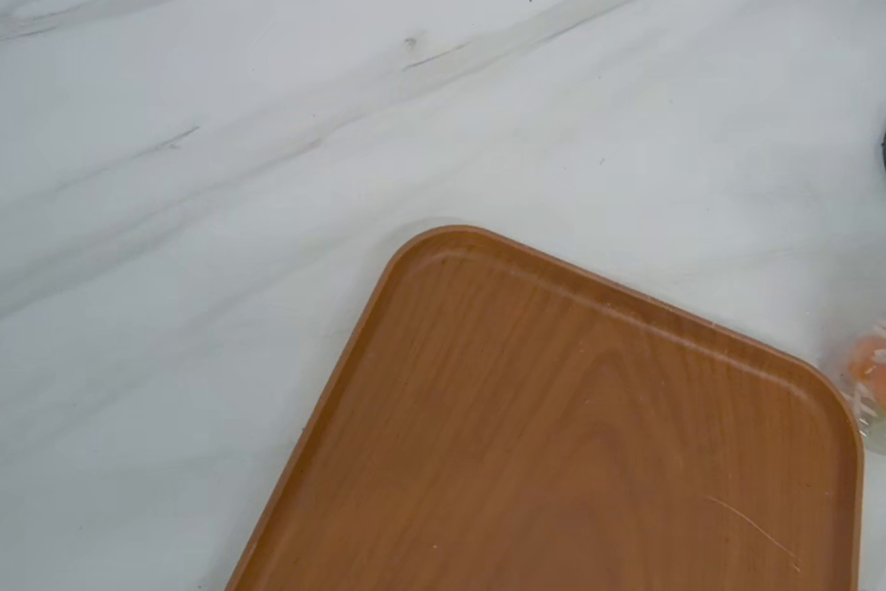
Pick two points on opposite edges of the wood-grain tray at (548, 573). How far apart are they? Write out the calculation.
Physical span ≈ 23.6 cm
Edges: (250, 541), (855, 569)
Span in pixels = √((855 - 250)² + (569 - 541)²) = 606 px
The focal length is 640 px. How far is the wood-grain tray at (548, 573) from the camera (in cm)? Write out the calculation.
Distance from the camera = focal length · physical span / span in pixels = 640 · 23.6 / 606 = 24.9 cm
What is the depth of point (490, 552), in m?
0.243
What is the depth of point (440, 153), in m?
0.322
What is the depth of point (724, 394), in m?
0.288
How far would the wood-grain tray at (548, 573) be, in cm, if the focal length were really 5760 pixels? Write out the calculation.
Distance from the camera = focal length · physical span / span in pixels = 5760 · 23.6 / 606 = 224.3 cm
